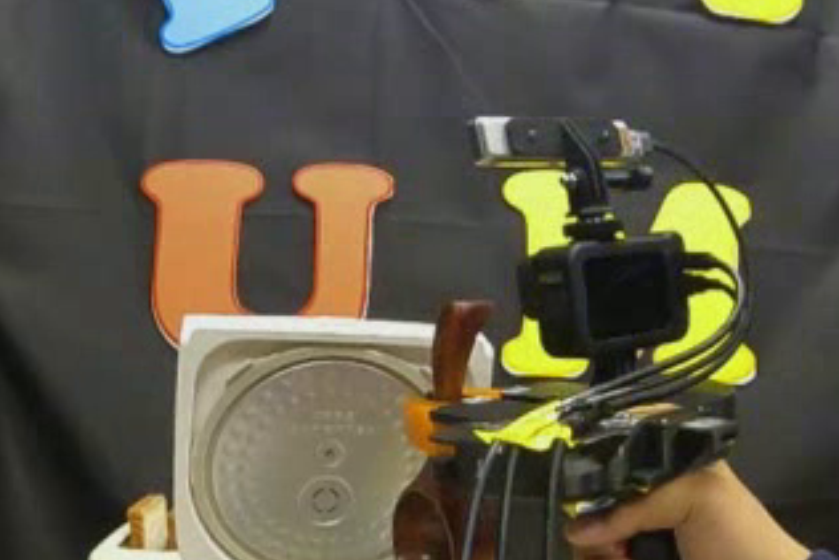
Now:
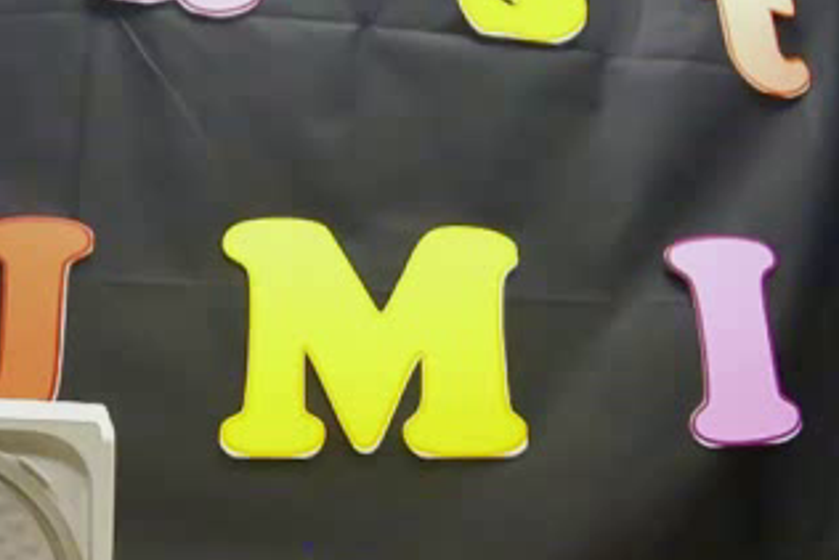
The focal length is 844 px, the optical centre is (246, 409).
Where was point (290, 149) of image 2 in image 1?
[558, 111]
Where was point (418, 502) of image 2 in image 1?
hidden
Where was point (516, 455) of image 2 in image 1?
[746, 383]
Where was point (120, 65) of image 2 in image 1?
[405, 31]
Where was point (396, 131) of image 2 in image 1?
[647, 97]
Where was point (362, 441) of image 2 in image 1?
hidden
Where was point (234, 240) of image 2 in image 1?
[512, 189]
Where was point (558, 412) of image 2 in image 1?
[781, 348]
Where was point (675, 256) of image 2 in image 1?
out of view
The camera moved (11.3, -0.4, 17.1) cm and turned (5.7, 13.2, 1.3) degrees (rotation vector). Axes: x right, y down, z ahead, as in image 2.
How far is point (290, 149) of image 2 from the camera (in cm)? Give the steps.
In image 1: (558, 111)
Lens distortion: too large to triangulate
Depth by eye: about 95.8 cm
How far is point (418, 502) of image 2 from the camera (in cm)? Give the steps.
In image 1: hidden, so can't triangulate
Depth by eye: about 92.9 cm
